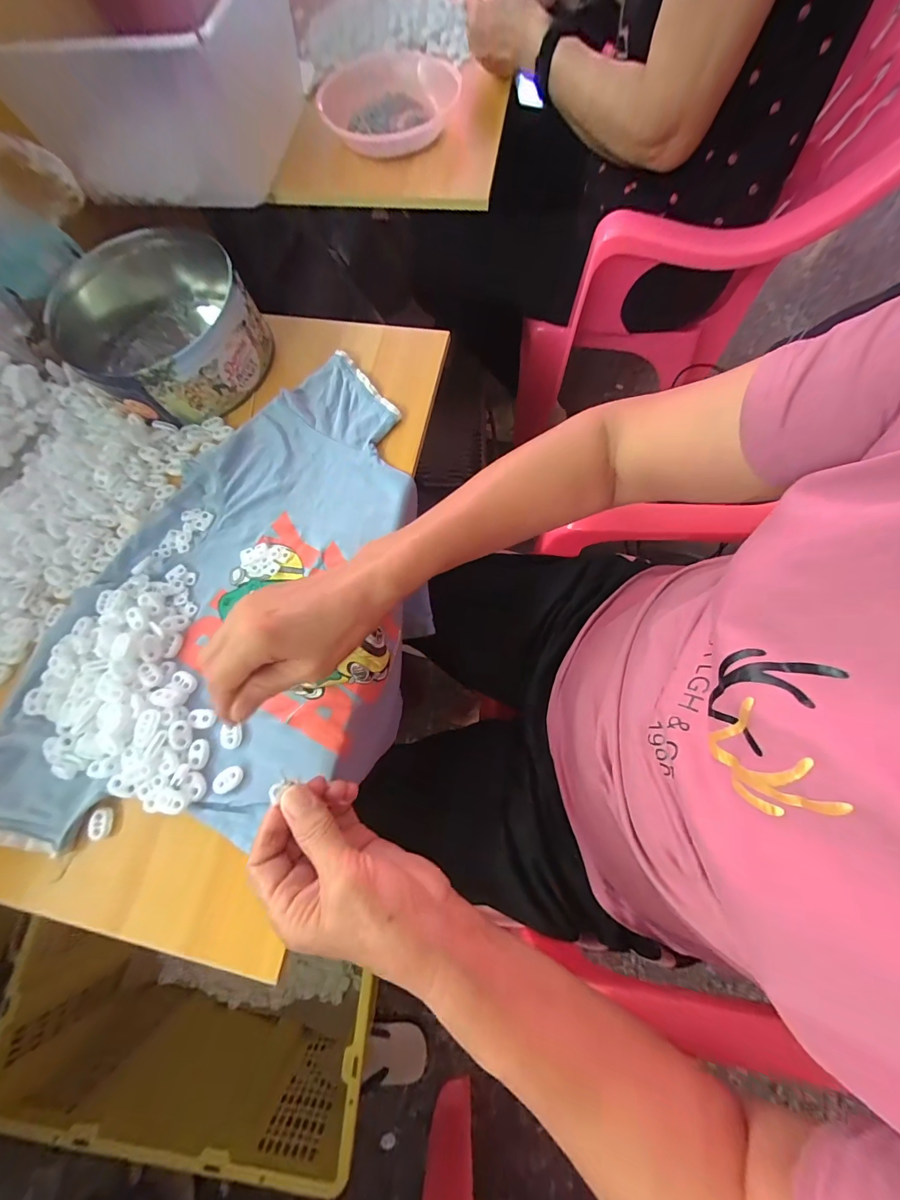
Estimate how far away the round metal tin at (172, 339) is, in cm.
42.4
